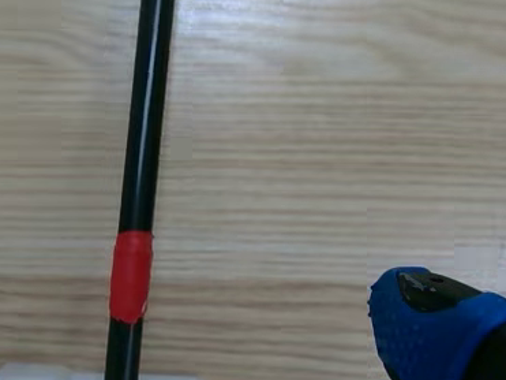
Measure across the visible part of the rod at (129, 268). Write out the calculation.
Physical size ≈ 1.2 cm
Opposite edges: (113, 267), (148, 270)
Apparent size = √((148 - 113)² + (270 - 267)²) = 35 px
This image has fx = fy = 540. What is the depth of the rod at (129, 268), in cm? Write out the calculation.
Distance from the camera = focal length · physical size / apparent size = 540 · 1.2 / 35 = 18.5 cm
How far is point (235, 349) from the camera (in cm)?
21.6
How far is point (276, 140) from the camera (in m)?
0.209
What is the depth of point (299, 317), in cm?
21.6
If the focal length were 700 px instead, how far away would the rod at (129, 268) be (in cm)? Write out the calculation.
Distance from the camera = focal length · physical size / apparent size = 700 · 1.2 / 35 = 24.0 cm
